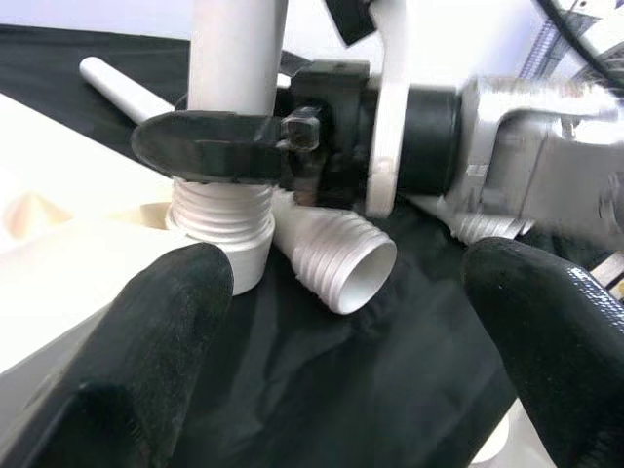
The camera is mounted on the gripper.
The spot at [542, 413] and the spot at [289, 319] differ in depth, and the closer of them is the spot at [542, 413].
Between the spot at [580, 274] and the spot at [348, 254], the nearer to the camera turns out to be the spot at [580, 274].
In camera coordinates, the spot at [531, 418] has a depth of 3.0 inches.
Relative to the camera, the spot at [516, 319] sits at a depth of 3.0 inches.
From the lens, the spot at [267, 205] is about 8.0 inches away.
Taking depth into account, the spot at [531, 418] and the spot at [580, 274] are 1.1 inches apart.
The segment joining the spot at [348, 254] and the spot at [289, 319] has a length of 2.1 inches.
